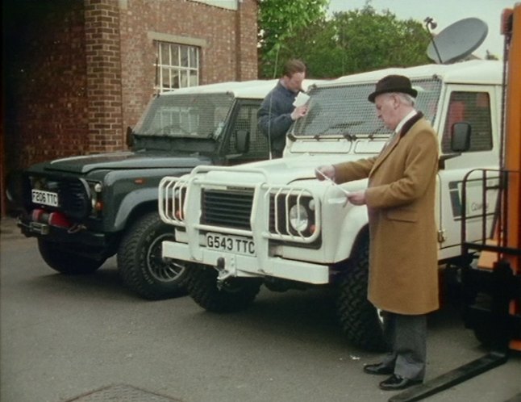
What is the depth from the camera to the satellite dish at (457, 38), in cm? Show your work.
Opposite edges: (429, 58), (487, 23)
Real span parallel to the image plane ≈ 42.8 cm
Span in the image = √((487 − 429)² + (58 − 23)²) = 68 px
Focal length ≈ 800 px
Depth = focal length × real span ÷ span in the image = 800 × 42.8 ÷ 68 = 503.5 cm
